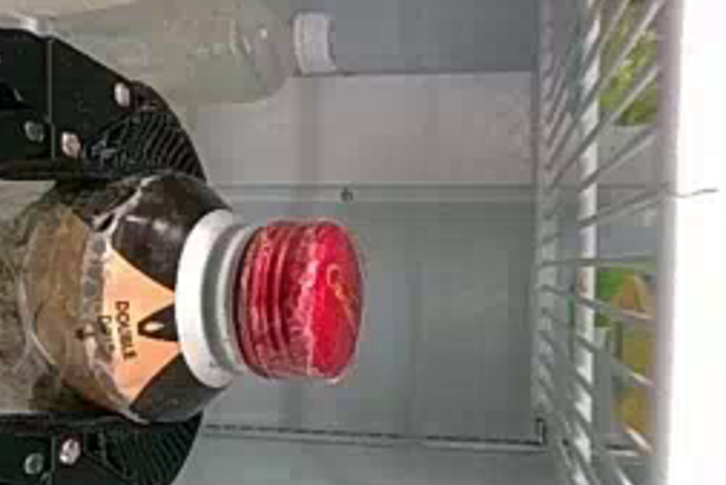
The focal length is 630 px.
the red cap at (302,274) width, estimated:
0.031 m
